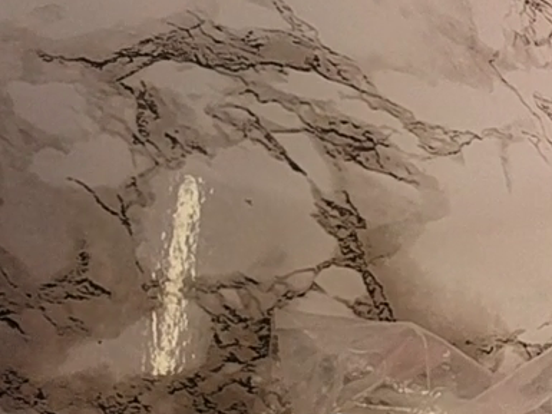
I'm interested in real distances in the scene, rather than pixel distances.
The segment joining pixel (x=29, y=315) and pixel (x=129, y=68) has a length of 2.8 inches.
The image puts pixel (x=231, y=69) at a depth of 5.6 inches.
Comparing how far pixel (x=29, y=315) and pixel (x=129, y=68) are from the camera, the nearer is pixel (x=29, y=315).
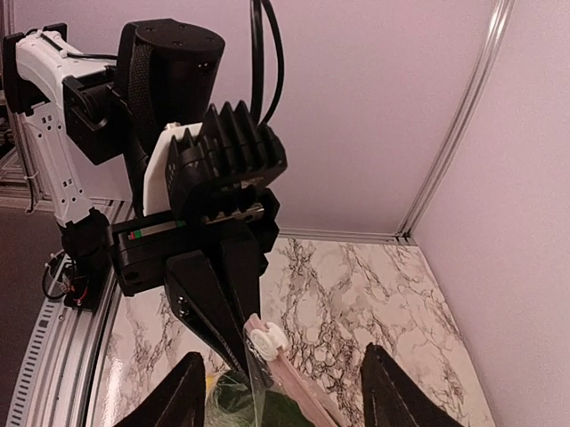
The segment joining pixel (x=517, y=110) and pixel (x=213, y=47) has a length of 24.5 inches.
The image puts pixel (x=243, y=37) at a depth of 20.2 inches.
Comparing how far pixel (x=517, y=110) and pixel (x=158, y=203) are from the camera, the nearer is pixel (x=158, y=203).
